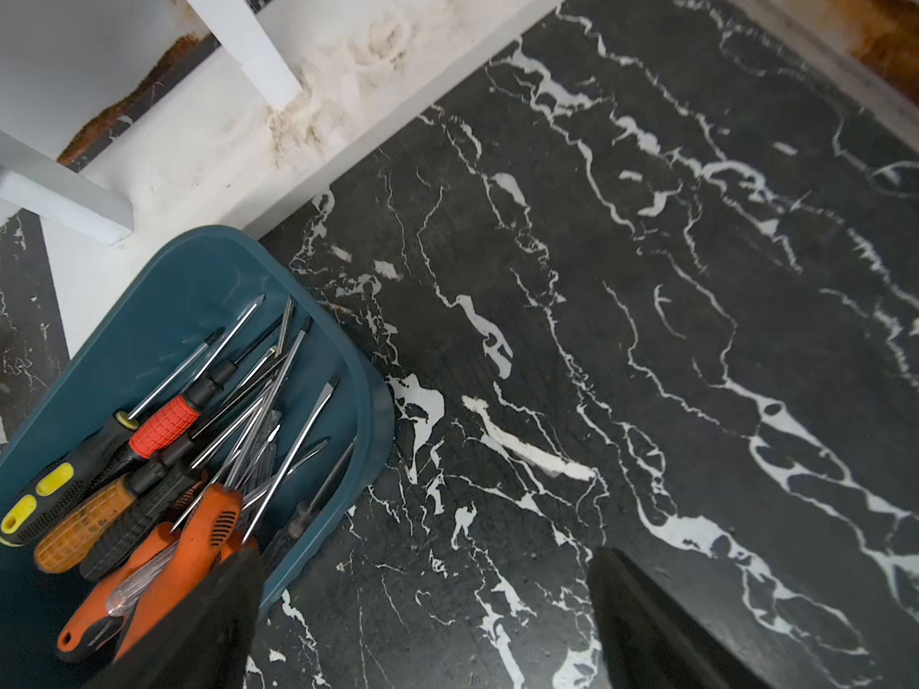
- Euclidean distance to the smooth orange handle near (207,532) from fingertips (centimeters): 14.5
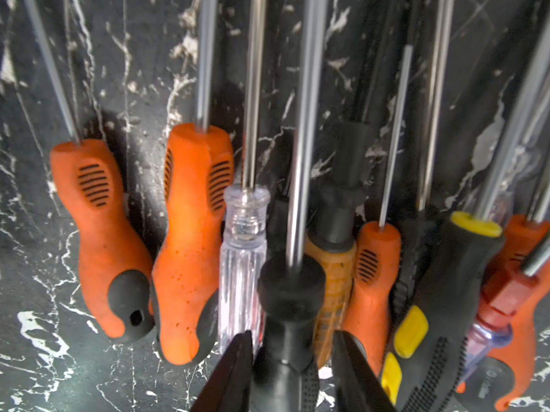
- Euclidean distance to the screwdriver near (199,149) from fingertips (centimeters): 7.1
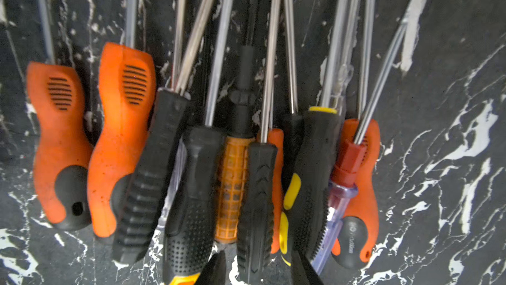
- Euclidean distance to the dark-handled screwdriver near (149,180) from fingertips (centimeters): 6.5
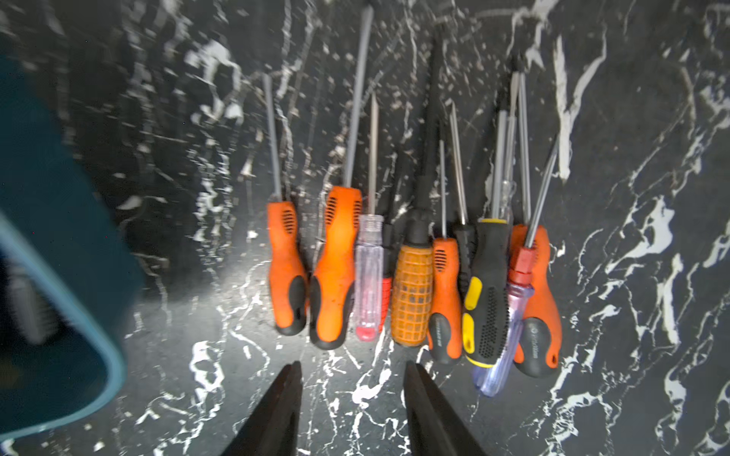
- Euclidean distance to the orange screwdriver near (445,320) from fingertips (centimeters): 9.5
